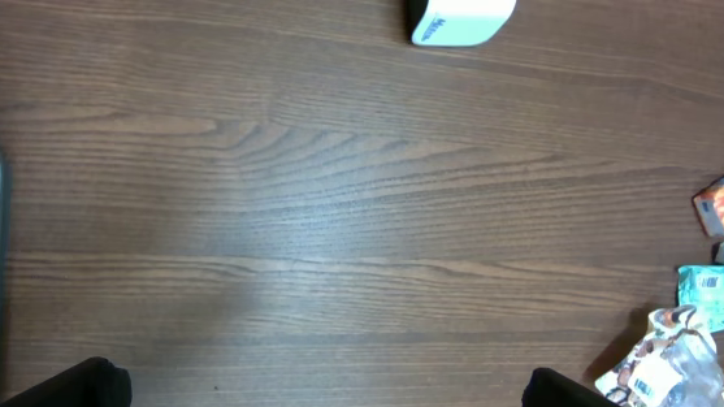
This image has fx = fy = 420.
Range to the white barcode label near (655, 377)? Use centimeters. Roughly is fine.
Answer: 45 cm
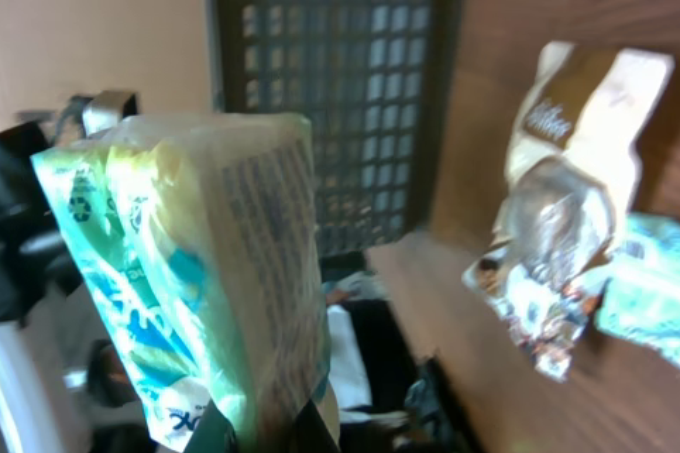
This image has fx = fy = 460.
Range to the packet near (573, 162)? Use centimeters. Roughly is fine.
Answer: 30 cm
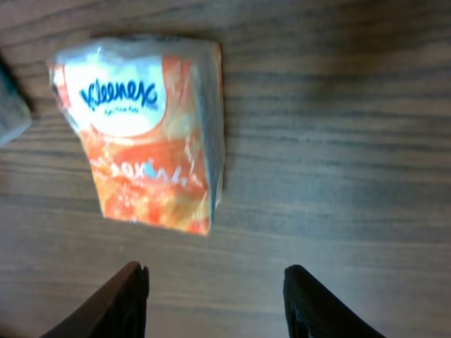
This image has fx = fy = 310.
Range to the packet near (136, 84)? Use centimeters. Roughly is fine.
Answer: 9 cm
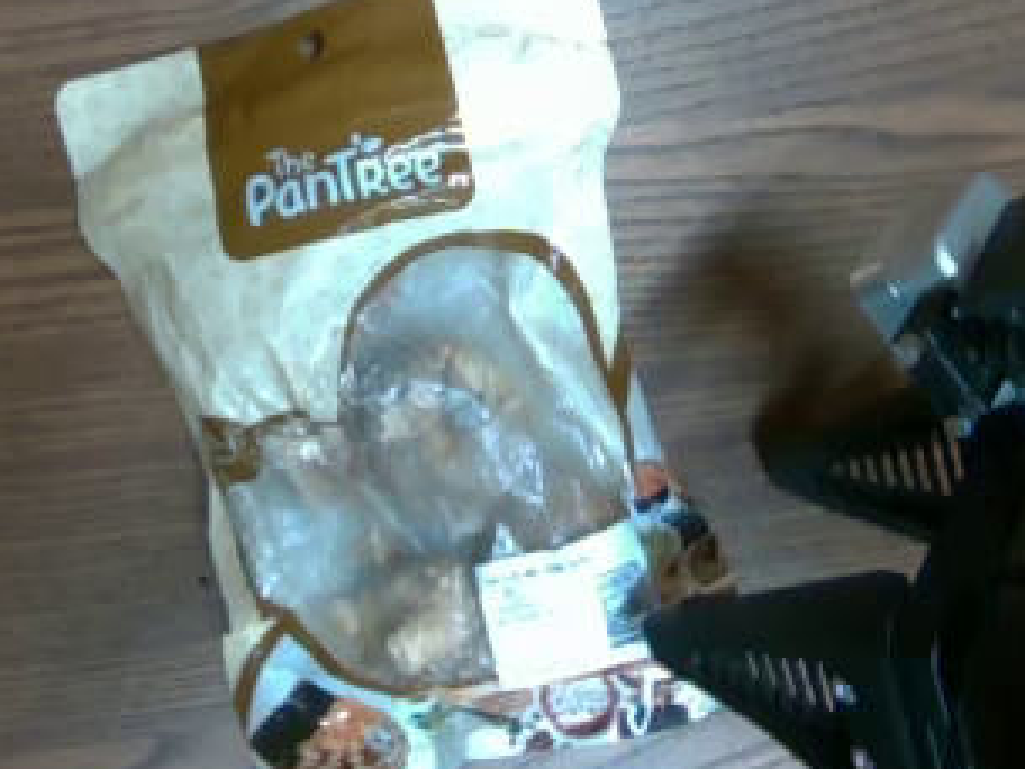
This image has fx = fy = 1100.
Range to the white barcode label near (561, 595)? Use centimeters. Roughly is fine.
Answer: 30 cm
